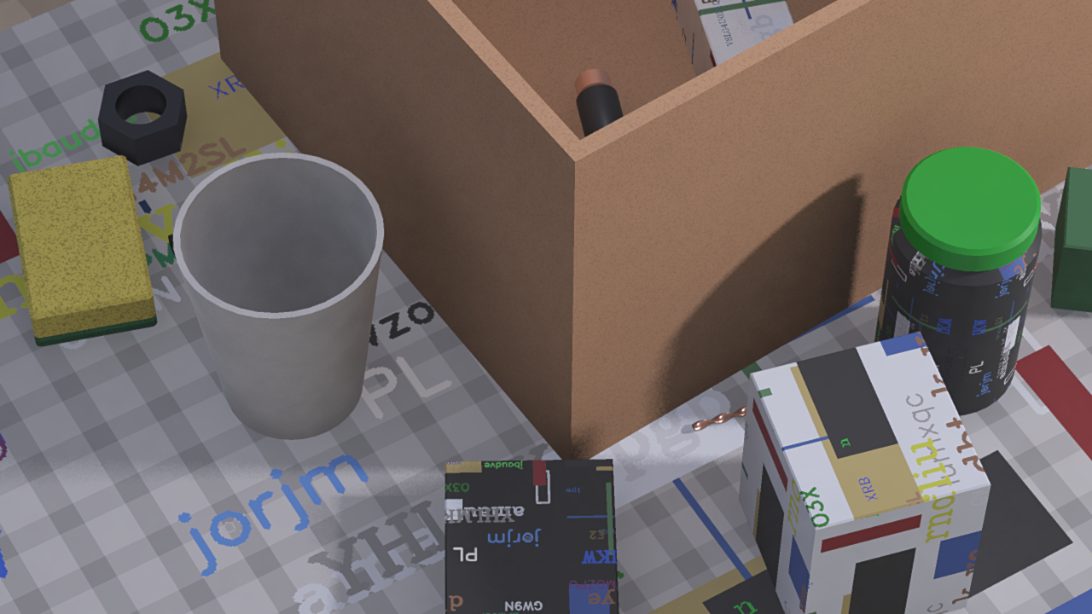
1. Which lies at the greater depth: the surface at <915, 551> or the nut located at <137, 101>?
nut located at <137, 101>
2. Camera distance of the jar located at <963, 268> in feet? Leave out the unit.
4.6
3. Quick one: depth of the sponge located at <81, 251> in feet? Leave out the unit.
5.0
4. Judging from the image, how far is the sponge located at <81, 251> from the jar located at <963, 268> in feet? Leave out the unit.
1.4
